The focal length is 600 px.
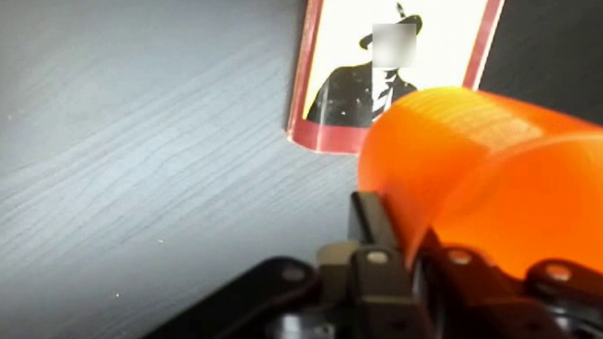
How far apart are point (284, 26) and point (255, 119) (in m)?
0.057

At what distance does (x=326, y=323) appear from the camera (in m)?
0.122

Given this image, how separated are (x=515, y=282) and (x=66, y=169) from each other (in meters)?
0.290

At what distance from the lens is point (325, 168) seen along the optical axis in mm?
376

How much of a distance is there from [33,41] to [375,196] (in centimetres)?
23.7

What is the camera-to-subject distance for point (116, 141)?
0.347 metres

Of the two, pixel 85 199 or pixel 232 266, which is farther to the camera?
pixel 232 266

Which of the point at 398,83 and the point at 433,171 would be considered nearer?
the point at 433,171

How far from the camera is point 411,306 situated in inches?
4.07

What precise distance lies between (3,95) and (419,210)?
0.271 metres

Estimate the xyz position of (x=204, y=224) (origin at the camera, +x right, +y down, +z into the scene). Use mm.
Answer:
(-62, 35, 378)

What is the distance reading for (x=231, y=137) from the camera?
357 mm

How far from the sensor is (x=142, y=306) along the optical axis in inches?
15.62

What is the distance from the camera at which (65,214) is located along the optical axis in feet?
1.184

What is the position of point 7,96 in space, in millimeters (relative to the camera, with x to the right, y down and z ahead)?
(-164, -41, 326)

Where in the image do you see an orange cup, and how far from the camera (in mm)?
(577, 201), 175 mm

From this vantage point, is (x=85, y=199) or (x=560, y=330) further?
(x=85, y=199)

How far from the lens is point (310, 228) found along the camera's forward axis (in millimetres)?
392
